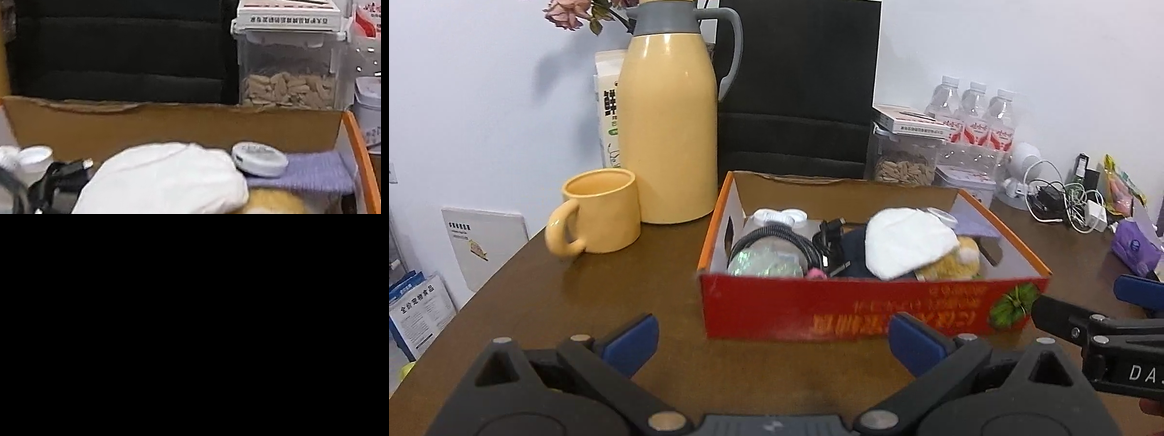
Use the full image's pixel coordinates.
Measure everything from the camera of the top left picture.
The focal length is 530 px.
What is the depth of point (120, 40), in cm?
56.9
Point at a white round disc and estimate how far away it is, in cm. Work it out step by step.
Position in the image: (261, 156)
Edge pixels: (230, 154), (287, 166)
Apparent size = √((287 - 230)² + (166 - 154)²) = 58 px
Real size ≈ 3.9 cm
Distance from the camera = focal length · real size / apparent size = 530 · 3.9 / 58 = 35.6 cm
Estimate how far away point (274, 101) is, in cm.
53.9
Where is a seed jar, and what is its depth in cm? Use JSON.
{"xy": [289, 67], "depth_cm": 52.5}
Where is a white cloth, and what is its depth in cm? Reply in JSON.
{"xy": [165, 195], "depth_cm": 31.5}
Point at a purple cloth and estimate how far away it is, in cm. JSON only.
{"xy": [321, 174], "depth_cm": 34.6}
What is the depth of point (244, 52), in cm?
53.1
